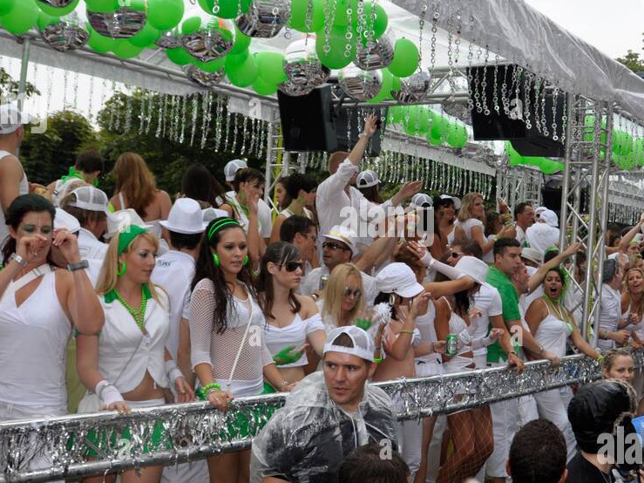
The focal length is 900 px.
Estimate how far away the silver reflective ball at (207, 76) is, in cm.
908.6
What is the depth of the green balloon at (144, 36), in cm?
738.1
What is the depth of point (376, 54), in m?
6.67
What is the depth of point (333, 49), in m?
6.74
